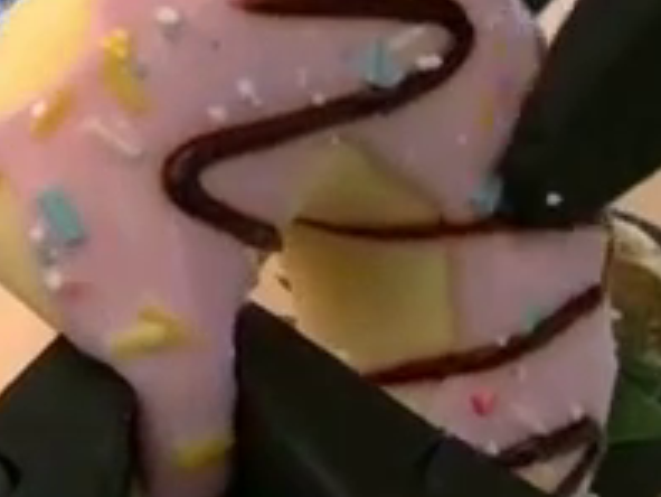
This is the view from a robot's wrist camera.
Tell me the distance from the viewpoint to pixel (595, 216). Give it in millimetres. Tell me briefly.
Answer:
The camera is separated from pixel (595, 216) by 125 millimetres.
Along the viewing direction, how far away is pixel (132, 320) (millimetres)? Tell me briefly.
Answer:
From the lens, pixel (132, 320) is about 89 millimetres away.
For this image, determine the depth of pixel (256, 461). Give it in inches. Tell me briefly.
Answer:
Pixel (256, 461) lies at roughly 3.4 inches from the camera.
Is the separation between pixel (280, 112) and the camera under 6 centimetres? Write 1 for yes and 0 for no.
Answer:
0
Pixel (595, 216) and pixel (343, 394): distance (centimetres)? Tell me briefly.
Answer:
The 3D distance between pixel (595, 216) and pixel (343, 394) comes to 4.9 centimetres.
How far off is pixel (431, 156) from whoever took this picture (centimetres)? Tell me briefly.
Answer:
Pixel (431, 156) appears at a camera distance of 11.0 centimetres.
